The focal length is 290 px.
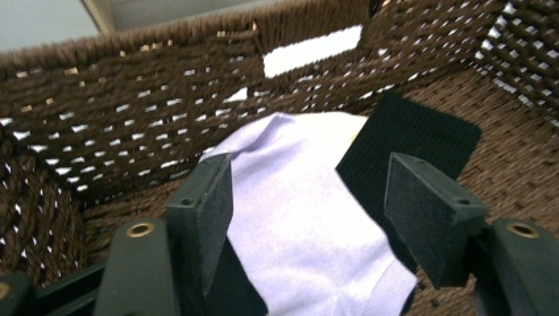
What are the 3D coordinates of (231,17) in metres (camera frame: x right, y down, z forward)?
(-0.025, -0.075, 0.151)

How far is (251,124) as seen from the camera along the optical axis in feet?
0.634

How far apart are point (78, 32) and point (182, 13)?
475mm

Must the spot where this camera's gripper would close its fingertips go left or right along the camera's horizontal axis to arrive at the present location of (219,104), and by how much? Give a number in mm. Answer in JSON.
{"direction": "left", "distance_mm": 49}

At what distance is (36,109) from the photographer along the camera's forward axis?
0.141m

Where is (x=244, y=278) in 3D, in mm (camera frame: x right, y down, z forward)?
(-19, 68, 160)

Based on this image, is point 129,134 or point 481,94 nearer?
point 129,134

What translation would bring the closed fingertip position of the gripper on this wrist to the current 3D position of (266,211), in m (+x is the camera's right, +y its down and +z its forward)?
(-0.018, 0.027, 0.066)

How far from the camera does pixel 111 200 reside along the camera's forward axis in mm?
206

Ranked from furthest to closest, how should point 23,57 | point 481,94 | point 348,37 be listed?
point 481,94 → point 348,37 → point 23,57

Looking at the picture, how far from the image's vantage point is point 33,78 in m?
0.130

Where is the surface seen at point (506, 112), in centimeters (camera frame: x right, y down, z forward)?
(20.3, -4.0, 25.2)

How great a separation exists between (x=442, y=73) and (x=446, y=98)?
30mm

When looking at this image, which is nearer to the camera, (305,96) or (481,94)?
(305,96)

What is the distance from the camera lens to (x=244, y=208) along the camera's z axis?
0.181m

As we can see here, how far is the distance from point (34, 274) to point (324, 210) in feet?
0.488

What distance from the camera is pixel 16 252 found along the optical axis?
12.3 cm

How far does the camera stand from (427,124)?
7.73 inches

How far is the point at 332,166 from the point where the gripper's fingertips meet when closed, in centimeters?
8.4

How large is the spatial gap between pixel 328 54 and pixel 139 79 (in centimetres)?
12.9

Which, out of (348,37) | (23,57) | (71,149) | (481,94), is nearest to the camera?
(23,57)

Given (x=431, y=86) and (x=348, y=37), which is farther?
(x=431, y=86)

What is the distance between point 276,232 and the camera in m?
0.171

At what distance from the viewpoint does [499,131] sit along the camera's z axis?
242 mm

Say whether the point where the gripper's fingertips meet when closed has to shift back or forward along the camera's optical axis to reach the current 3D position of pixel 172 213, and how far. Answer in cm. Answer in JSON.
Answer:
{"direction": "back", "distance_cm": 4.2}

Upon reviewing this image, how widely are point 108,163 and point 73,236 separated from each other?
4.8 cm

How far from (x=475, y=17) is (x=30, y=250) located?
33.9 centimetres
